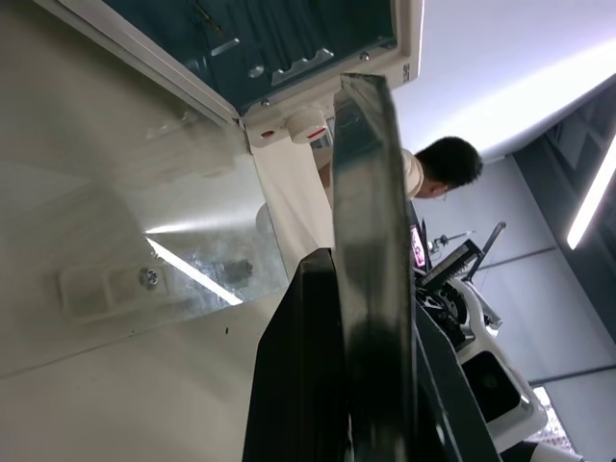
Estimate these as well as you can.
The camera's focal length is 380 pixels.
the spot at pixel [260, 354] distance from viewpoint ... 7cm
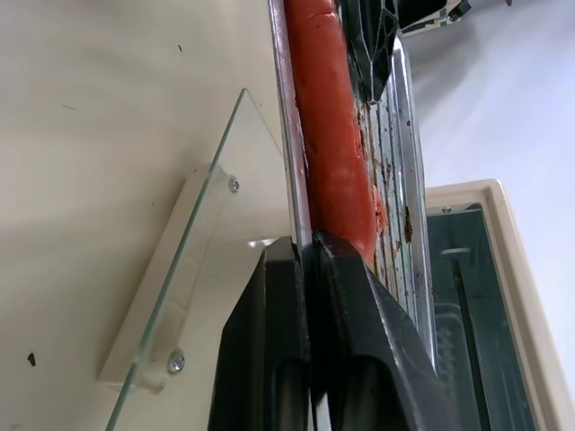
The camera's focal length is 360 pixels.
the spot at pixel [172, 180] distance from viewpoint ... 21cm
